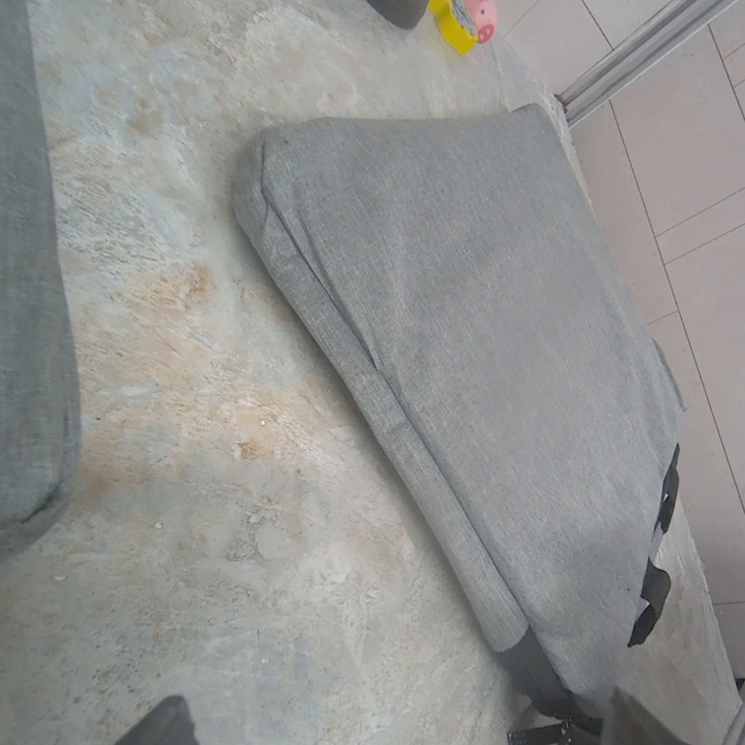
Query: Estimate the straight-line distance from the gripper tips to the angled laptop bag seen at (481,348). I need it in cm. Say it as you would aloud.
Result: nineteen centimetres
